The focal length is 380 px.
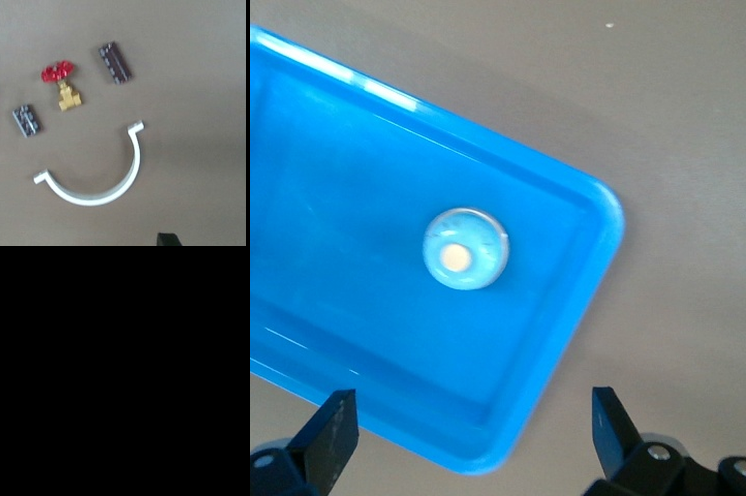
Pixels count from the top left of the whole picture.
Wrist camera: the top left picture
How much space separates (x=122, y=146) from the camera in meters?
0.625

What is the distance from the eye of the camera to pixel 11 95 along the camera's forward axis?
59.3cm

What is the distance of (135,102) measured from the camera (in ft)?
2.010

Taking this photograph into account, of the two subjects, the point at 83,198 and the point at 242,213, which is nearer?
the point at 83,198

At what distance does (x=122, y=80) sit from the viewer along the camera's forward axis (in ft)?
1.903

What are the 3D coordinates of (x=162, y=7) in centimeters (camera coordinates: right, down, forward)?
(6.0, -17.9, 58.7)

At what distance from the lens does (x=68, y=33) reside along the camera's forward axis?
0.582 m

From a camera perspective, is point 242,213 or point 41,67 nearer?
point 41,67

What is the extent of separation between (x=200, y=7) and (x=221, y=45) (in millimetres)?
67

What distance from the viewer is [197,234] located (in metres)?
0.666

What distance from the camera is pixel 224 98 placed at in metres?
0.624

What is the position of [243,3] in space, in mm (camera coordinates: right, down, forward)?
(182, -184, 597)

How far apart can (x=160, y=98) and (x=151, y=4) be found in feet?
0.487

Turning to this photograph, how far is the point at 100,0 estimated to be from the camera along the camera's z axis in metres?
0.577

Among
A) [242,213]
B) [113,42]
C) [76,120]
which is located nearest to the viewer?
[113,42]

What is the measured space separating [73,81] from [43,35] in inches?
3.45

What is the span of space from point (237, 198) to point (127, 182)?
0.628 feet

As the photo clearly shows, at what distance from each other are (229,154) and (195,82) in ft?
0.432

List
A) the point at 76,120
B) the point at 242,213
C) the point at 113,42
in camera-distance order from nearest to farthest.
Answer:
the point at 113,42 < the point at 76,120 < the point at 242,213

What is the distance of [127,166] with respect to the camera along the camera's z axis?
2.075 feet

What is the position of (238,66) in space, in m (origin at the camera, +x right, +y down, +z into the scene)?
(0.179, -0.090, 0.615)

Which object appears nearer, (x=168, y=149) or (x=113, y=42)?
(x=113, y=42)

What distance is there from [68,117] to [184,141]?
0.639ft
